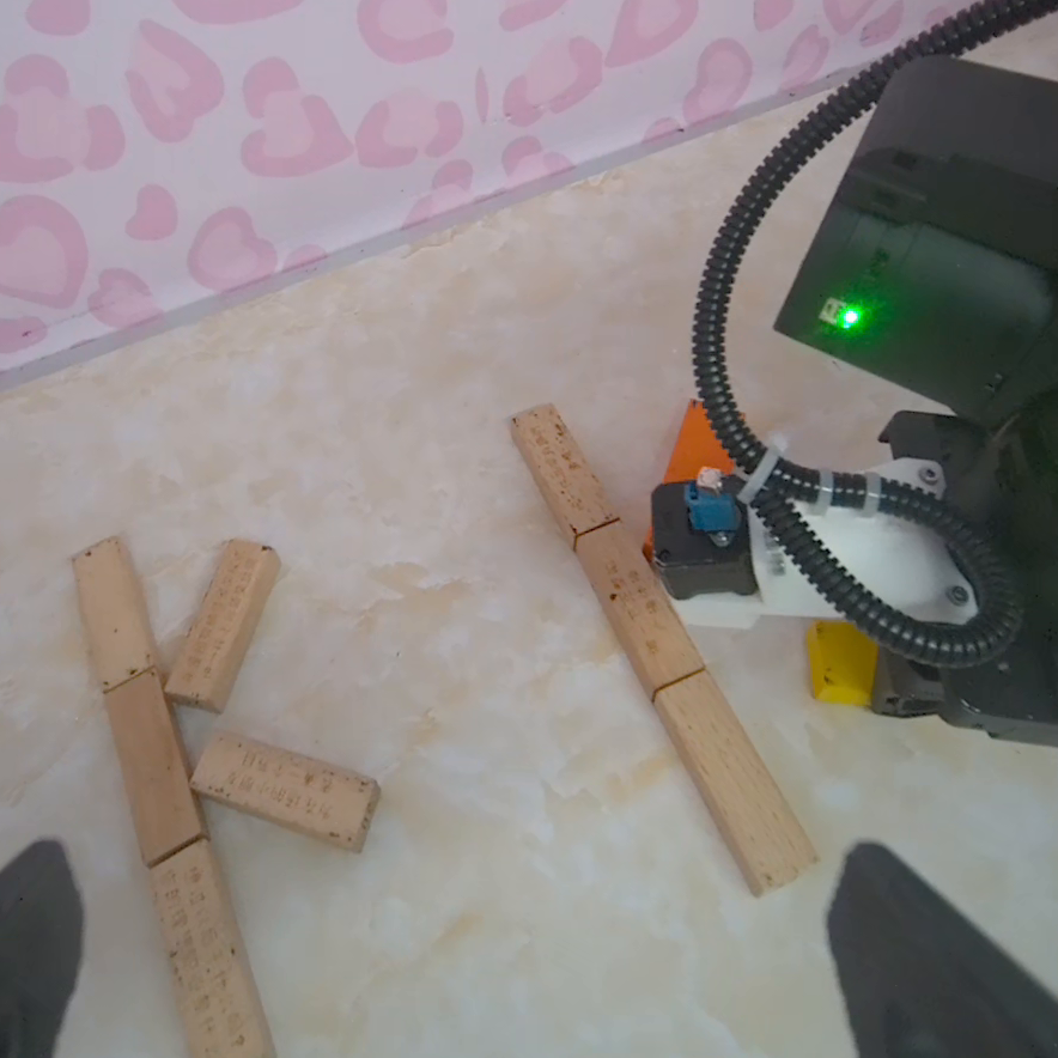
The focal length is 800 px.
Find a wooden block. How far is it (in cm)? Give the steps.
Position in the image: (314, 797)
Endpoints: (201, 758), (372, 818)
Span in the image = sqrt((372 - 201)^2 + (818 - 758)^2) = 181 px
Physical span ≈ 7.7 cm
Distance from the camera = focal length * physical span / span in the image = 800 * 7.7 / 181 = 34.0 cm
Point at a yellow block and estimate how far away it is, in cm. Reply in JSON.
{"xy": [849, 692], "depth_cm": 32.2}
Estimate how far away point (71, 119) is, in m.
0.46
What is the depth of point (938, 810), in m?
0.31
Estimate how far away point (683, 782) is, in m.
0.33
